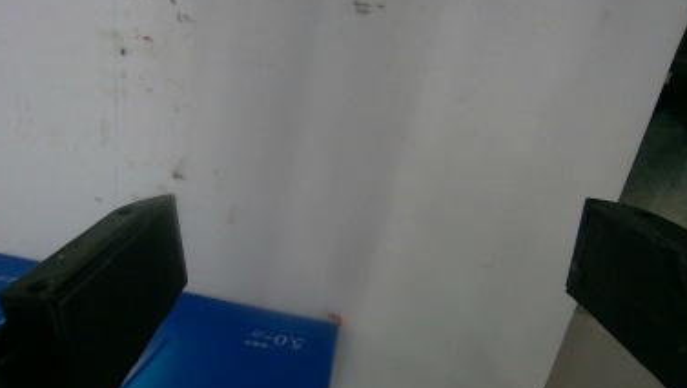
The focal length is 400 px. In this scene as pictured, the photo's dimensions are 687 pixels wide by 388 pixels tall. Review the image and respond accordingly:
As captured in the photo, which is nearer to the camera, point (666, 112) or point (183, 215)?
point (183, 215)

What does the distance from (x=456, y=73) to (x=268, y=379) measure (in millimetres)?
188

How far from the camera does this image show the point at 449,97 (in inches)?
8.51

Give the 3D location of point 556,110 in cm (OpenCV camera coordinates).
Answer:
(11.5, -4.5, 21.4)

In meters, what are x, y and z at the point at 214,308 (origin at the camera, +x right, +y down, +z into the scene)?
(-0.082, 0.073, 0.248)

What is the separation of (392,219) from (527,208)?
78mm

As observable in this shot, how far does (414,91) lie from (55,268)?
0.189 metres

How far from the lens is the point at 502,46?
0.207m

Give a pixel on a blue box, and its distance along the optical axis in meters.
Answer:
(230, 359), 0.209 meters

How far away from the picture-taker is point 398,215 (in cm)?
23.6

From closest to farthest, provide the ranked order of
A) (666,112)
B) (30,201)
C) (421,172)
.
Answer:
1. (421,172)
2. (30,201)
3. (666,112)

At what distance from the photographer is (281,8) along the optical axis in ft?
0.687

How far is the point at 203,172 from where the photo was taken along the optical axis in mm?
237

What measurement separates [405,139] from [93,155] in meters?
0.189

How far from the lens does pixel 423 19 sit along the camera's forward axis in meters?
0.206

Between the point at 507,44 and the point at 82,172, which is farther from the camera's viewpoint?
the point at 82,172

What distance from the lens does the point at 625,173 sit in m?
0.221

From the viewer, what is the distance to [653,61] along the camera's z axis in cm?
20.5
